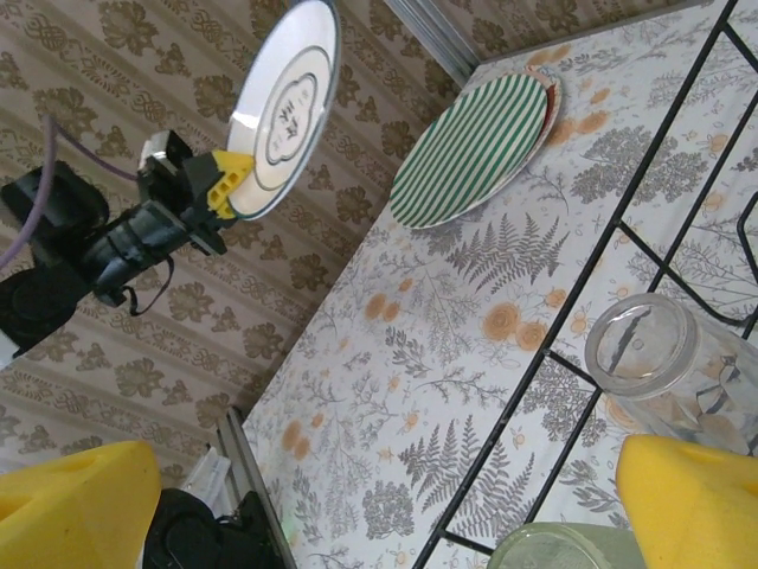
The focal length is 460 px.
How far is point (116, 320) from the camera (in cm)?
68.4
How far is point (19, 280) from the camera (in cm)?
39.1
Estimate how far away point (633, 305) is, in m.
0.24
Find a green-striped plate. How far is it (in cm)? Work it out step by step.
Pixel: (475, 148)
Endpoints: (401, 223), (544, 79)
Size in pixels = √((544 − 401)² + (223 − 79)²) = 203 px
Actual size ≈ 25.6 cm
Depth = focal length × actual size ÷ size in pixels = 460 × 25.6 ÷ 203 = 58.0 cm
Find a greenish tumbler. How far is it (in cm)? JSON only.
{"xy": [569, 551], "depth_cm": 16.9}
